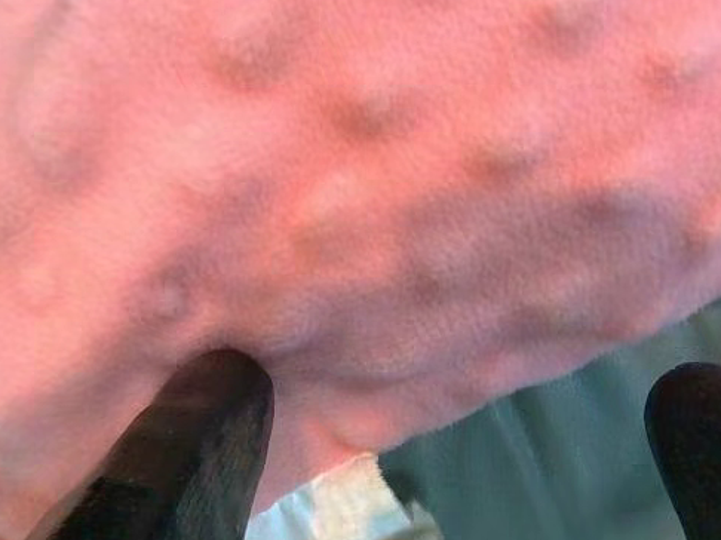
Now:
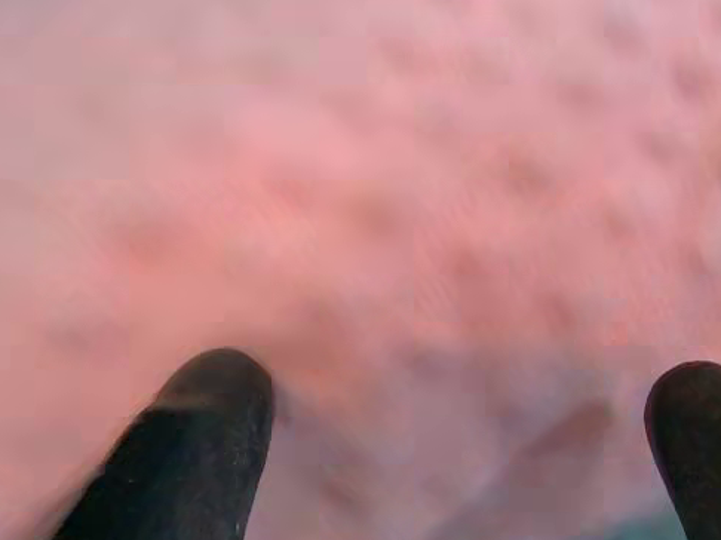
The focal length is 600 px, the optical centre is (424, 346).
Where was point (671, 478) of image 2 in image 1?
on the gripper
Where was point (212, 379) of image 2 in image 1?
on the gripper
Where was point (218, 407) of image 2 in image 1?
on the gripper
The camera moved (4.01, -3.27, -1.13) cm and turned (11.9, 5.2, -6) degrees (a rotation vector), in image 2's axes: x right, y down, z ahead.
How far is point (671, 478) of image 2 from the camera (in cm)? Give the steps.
In image 1: it moves with the camera, so can't triangulate
Estimated depth ~ 9.8 cm
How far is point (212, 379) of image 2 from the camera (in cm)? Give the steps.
In image 1: it moves with the camera, so can't triangulate
Estimated depth ~ 8.5 cm
